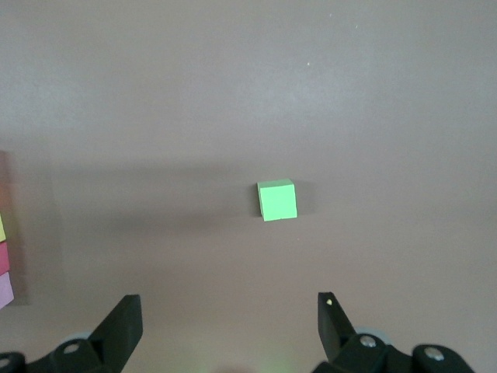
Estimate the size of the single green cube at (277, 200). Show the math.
Physical size: about 6.9 cm
Edges: (275, 181), (280, 219)
Size in pixels = sqrt((280 - 275)^2 + (219 - 181)^2) = 38 px
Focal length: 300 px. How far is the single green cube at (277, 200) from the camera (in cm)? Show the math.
Depth = focal length * physical size / size in pixels = 300 * 6.9 / 38 = 54.5 cm
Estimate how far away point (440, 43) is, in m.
0.525
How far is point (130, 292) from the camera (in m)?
0.616
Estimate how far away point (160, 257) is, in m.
0.601
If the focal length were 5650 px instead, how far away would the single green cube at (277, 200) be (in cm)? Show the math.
Depth = focal length * physical size / size in pixels = 5650 * 6.9 / 38 = 1025.9 cm
